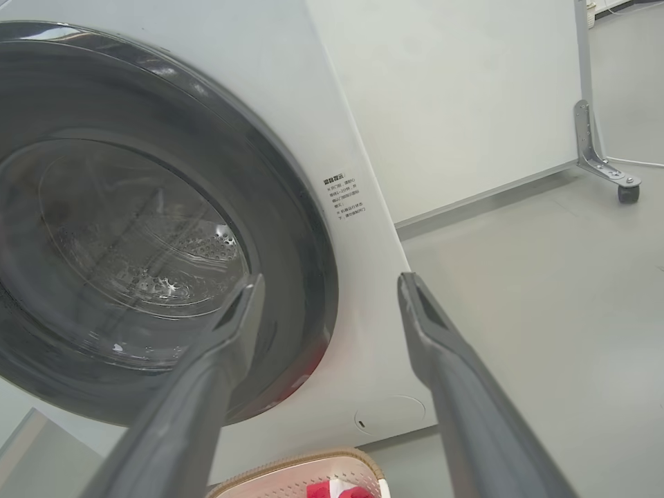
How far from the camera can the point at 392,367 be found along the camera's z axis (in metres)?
0.494

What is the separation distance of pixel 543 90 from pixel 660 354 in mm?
725

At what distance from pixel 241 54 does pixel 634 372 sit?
732 millimetres

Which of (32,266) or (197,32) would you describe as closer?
(197,32)

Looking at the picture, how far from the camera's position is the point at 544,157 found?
101.7cm

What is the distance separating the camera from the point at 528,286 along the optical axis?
80.2cm

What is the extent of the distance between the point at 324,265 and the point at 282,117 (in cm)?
15.0

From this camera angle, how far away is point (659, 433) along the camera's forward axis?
44.3 cm

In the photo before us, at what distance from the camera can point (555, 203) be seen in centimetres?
103.8

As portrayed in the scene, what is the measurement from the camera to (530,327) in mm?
702

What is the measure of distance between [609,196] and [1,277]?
1324 millimetres

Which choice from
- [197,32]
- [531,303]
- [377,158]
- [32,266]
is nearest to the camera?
[197,32]

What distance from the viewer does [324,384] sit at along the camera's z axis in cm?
50.3

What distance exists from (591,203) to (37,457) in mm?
1815

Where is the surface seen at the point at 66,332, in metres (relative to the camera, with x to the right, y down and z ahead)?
(-0.354, 0.111, 0.454)

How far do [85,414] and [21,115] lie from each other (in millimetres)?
393

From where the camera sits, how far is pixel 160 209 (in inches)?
15.54

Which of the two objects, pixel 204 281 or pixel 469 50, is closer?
pixel 204 281

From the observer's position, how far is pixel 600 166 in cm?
97.3

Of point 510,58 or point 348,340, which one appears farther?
point 510,58

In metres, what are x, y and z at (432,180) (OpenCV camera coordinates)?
(0.311, -0.214, 1.073)

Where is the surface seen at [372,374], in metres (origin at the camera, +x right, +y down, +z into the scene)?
(0.060, 0.188, 0.498)

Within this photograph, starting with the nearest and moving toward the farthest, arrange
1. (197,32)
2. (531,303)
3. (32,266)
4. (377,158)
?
1. (197,32)
2. (32,266)
3. (531,303)
4. (377,158)
